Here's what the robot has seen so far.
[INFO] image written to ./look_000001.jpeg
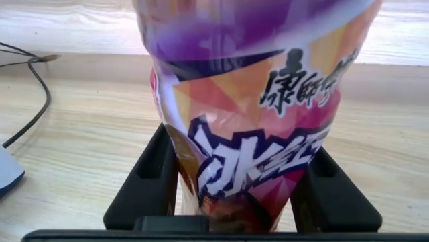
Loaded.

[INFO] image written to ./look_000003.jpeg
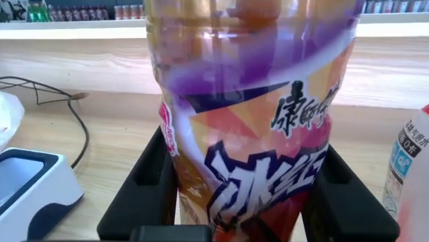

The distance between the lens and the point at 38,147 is 16.5 in.
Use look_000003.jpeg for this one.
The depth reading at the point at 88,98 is 23.7 in.
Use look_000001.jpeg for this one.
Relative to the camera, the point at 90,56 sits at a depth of 19.0 in.
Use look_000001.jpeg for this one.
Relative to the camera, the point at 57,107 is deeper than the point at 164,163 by 8.8 in.
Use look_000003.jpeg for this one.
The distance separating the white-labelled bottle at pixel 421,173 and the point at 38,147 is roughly 20.2 in.
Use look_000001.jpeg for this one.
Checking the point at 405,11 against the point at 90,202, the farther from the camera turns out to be the point at 405,11.
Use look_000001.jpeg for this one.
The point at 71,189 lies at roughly 7.7 in from the camera.
